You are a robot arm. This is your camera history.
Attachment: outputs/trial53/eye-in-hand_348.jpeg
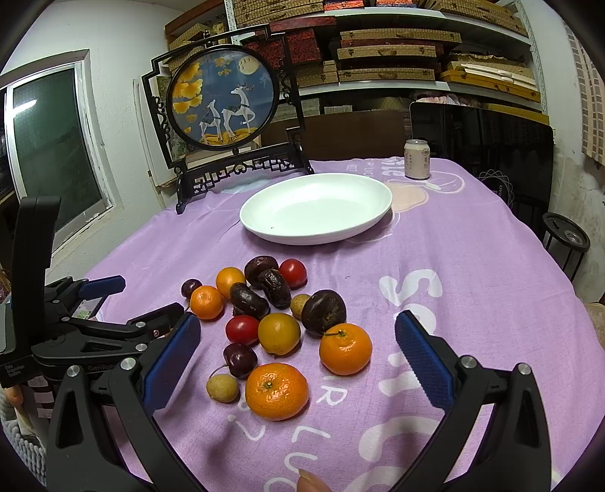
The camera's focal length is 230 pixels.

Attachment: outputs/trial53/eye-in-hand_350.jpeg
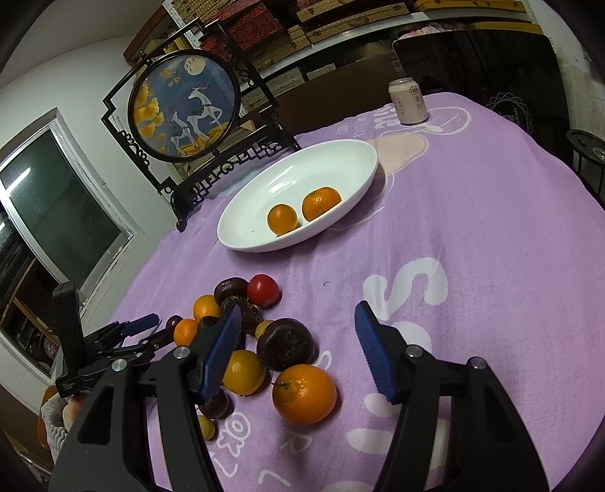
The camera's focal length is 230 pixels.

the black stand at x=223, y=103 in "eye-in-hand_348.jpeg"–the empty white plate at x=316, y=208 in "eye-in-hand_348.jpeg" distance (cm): 40.0
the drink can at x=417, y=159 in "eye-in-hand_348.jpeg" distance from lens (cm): 46.0
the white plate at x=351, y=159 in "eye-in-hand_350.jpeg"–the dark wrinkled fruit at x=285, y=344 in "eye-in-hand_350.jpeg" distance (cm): 29.1
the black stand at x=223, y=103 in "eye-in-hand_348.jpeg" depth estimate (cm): 50.8
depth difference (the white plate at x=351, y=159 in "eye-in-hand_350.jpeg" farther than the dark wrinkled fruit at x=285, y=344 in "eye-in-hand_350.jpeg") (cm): 18.7
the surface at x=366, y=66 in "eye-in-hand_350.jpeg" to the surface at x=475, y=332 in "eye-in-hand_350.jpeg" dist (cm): 116.4
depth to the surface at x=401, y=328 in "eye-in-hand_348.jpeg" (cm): 10.3
